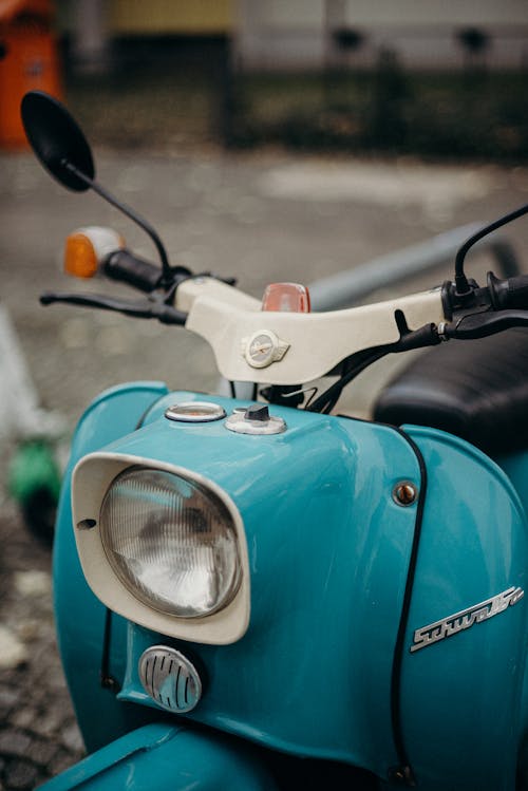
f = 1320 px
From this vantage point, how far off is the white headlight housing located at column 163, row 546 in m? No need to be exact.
1.2
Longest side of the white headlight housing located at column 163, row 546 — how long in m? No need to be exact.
0.2
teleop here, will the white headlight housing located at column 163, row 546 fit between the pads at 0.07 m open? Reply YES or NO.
NO
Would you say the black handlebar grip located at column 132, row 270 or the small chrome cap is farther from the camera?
black handlebar grip
